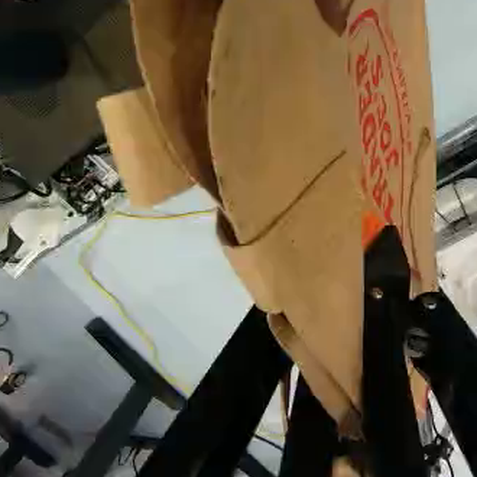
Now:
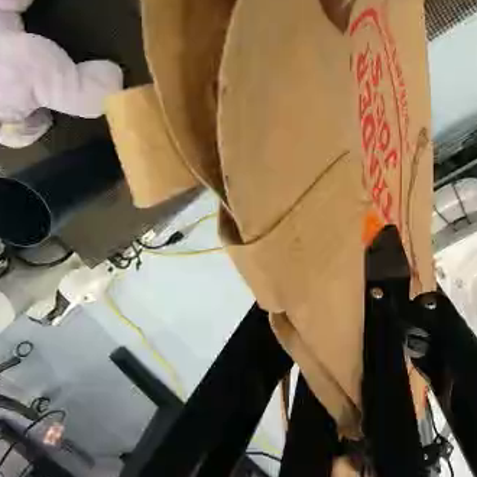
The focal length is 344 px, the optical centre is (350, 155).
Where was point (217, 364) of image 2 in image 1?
on the gripper
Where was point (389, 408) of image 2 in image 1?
on the gripper
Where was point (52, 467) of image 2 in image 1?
[28, 446]
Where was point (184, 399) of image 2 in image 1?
[162, 373]
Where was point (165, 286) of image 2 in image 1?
[141, 252]
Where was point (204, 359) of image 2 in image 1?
[182, 330]
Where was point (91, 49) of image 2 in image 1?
out of view
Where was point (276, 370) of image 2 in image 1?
on the gripper
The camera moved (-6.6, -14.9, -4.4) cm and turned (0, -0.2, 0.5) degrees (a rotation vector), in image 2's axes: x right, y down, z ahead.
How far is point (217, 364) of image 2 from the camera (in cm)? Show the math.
Match in image 1: it moves with the camera, so can't triangulate
Estimated depth ≈ 10.2 cm
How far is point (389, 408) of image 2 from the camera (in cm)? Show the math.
Match in image 1: it moves with the camera, so can't triangulate
Estimated depth ≈ 9.0 cm
